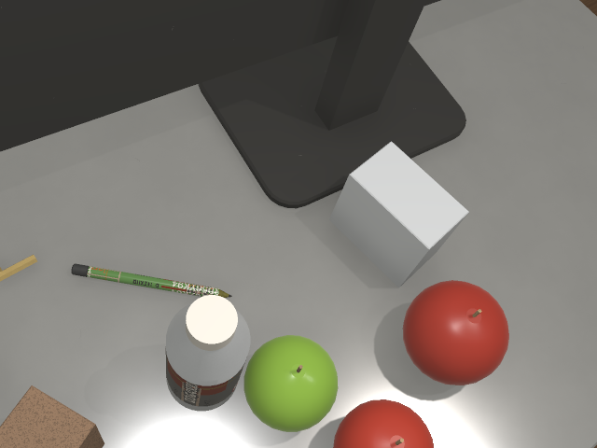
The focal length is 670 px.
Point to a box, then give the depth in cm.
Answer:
[395, 213], 49.7 cm

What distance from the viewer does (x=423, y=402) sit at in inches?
20.12

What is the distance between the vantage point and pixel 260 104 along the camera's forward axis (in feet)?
1.986

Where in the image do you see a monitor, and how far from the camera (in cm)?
[253,105], 60.4 cm

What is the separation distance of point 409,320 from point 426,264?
0.290 ft

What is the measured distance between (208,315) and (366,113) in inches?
11.80

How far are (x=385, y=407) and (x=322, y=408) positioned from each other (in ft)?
0.140

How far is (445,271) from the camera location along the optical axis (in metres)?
0.568

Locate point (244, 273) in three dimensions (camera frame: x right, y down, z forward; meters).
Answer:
(-0.043, 0.039, 0.536)

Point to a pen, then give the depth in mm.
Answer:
(145, 281), 510 mm

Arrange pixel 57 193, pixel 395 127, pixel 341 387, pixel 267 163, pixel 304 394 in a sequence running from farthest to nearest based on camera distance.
pixel 395 127
pixel 267 163
pixel 57 193
pixel 341 387
pixel 304 394

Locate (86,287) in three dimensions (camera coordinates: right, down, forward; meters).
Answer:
(-0.162, 0.049, 0.508)

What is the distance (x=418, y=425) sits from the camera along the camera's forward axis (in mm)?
443

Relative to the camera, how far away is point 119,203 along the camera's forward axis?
546 millimetres

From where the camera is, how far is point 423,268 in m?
0.566

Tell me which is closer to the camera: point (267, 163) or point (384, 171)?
point (384, 171)

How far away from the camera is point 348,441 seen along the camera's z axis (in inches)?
17.24

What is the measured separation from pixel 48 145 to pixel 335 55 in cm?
25.1

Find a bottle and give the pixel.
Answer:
(205, 353)

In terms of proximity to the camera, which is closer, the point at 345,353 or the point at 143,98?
the point at 143,98

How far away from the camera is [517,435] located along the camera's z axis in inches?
20.14
